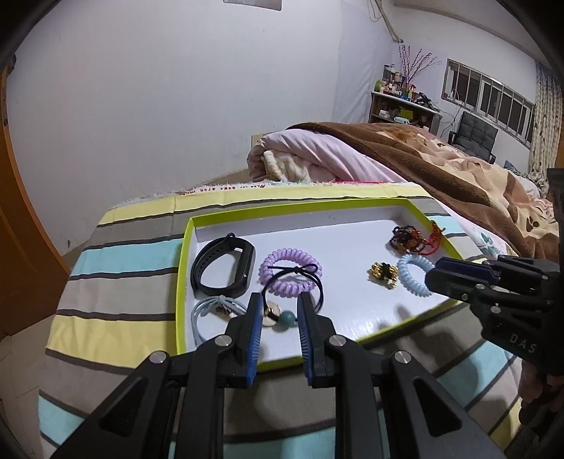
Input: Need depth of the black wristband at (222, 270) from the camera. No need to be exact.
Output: 20 cm
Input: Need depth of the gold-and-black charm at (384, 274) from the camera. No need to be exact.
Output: 19 cm
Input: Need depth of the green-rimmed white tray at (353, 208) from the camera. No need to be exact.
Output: 25 cm
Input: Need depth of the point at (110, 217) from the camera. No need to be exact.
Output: 26 cm
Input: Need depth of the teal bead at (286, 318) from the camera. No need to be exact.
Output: 16 cm
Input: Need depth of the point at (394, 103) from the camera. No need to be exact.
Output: 175 cm
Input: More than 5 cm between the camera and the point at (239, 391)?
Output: yes
